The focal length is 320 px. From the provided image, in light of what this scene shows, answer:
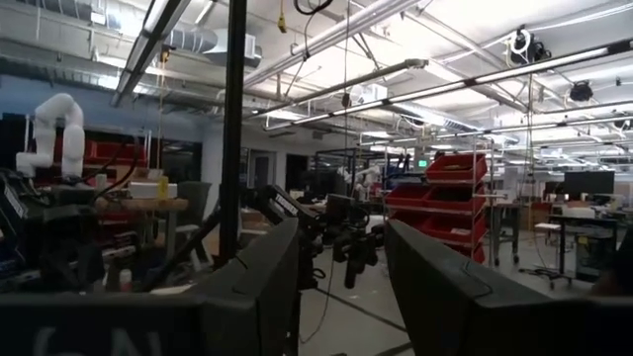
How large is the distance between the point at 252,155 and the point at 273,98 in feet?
3.02

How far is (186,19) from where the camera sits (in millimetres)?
3447

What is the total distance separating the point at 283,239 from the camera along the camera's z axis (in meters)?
0.09

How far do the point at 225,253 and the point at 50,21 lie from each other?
13.794 ft

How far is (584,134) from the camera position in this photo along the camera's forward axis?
4593 mm

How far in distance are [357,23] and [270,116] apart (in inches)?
95.89

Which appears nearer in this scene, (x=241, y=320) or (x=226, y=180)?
(x=241, y=320)

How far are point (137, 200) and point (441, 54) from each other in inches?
142.00

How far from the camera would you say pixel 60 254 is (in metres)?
0.46

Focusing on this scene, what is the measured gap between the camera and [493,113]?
15.754 ft

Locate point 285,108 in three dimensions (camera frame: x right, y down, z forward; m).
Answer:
(-0.521, -1.136, 5.022)

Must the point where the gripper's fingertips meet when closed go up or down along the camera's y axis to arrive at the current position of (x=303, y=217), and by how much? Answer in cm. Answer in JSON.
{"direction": "down", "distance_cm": 6.8}

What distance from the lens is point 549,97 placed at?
14.558 feet

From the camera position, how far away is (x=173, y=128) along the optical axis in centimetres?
479.8

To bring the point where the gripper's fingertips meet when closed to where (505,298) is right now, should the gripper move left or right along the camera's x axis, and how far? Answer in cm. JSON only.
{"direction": "right", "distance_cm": 2.4}

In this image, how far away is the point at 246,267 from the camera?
7.0 centimetres

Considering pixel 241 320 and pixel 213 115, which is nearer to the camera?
pixel 241 320

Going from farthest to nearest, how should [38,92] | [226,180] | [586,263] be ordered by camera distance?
1. [38,92]
2. [586,263]
3. [226,180]

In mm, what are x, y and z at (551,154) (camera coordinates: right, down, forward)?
(3401, -380, 4630)

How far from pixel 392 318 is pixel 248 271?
2.61 meters

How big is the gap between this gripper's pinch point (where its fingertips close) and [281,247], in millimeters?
35

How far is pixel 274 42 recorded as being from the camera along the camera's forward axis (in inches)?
146.40

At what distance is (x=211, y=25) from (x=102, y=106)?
2315mm

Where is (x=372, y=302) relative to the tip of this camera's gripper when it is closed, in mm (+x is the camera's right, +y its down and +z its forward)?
(450, 1019, 2622)

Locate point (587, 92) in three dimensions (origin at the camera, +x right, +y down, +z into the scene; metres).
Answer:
(3.502, -1.152, 4.130)

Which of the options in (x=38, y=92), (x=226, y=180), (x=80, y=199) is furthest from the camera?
(x=38, y=92)

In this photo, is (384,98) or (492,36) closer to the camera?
(492,36)
